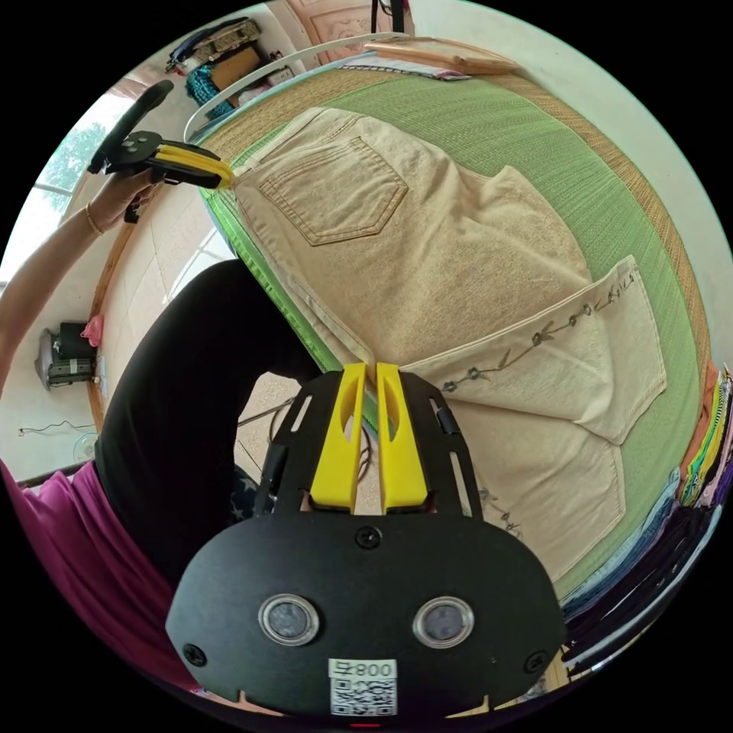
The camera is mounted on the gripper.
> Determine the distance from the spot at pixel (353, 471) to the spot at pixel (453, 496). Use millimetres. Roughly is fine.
~34 mm.
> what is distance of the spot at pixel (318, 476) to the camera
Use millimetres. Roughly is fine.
~65 mm.
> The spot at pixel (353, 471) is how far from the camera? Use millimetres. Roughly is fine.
~67 mm.
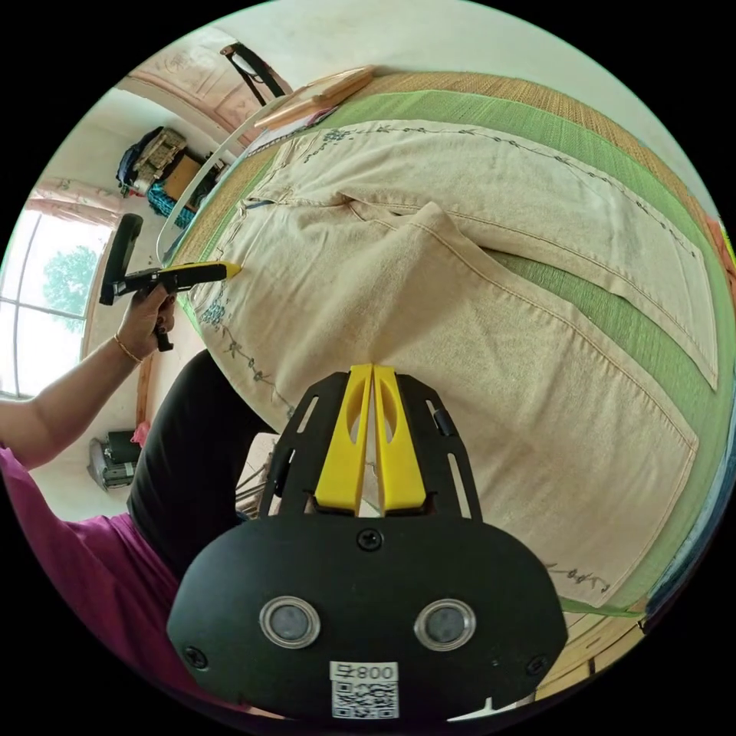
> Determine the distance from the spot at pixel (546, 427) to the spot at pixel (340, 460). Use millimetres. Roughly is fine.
~149 mm.
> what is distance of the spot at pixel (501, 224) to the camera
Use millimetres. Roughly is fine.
~140 mm.
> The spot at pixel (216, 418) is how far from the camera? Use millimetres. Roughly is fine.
~270 mm.
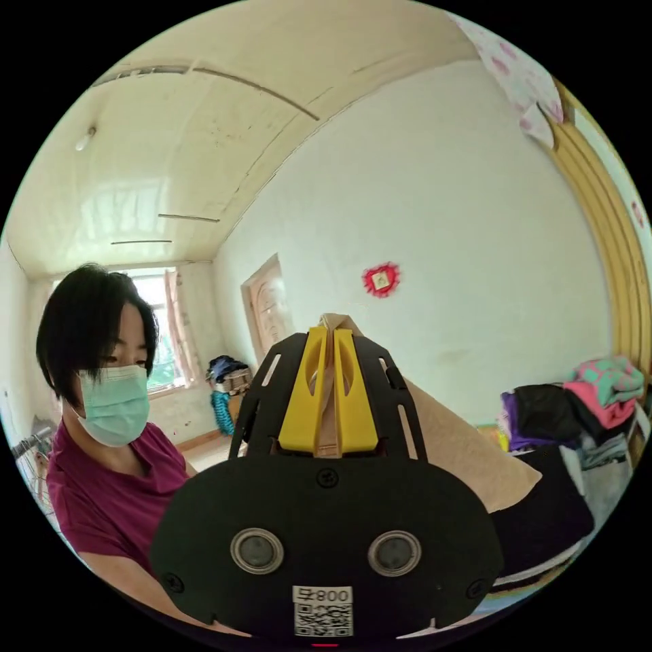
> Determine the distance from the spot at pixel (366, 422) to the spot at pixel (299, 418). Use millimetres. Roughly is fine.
~25 mm.
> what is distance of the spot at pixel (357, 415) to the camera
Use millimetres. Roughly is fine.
~69 mm.
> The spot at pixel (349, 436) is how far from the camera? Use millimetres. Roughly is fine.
~62 mm.
